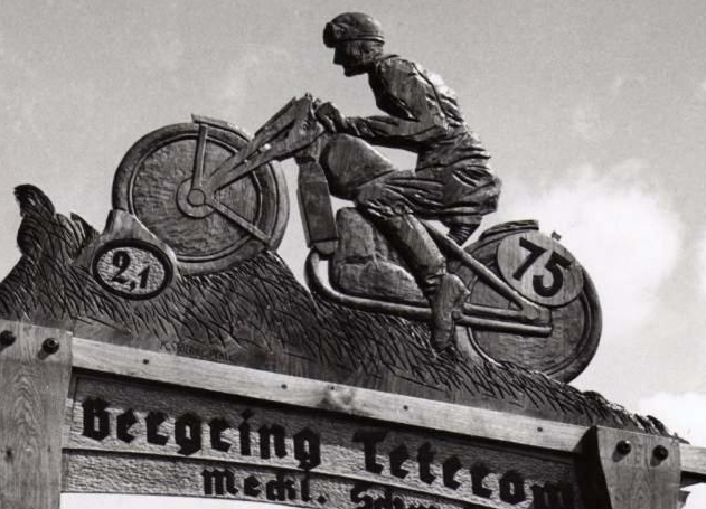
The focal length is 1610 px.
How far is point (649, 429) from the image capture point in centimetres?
759

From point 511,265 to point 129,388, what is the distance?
1938 millimetres

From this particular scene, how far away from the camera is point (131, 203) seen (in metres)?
7.43

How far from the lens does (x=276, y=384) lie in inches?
285

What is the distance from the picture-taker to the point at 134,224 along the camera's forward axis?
739 cm

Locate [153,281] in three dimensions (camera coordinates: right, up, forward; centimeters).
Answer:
(-91, -12, 733)

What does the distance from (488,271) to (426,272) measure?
0.32 metres

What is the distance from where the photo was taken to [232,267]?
24.4 feet

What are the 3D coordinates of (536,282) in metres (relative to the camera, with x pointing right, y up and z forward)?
(0.88, -0.13, 7.72)

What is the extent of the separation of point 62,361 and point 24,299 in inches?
14.3

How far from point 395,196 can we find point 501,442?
126 cm

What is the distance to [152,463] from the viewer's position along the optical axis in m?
7.09

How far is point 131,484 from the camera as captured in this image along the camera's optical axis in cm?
704

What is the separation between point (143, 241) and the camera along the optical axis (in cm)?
737

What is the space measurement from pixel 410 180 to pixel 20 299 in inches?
75.5

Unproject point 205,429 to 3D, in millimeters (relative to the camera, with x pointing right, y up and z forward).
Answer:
(-659, -779, 7188)

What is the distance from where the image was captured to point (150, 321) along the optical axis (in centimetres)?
724

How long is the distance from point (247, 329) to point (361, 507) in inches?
37.6
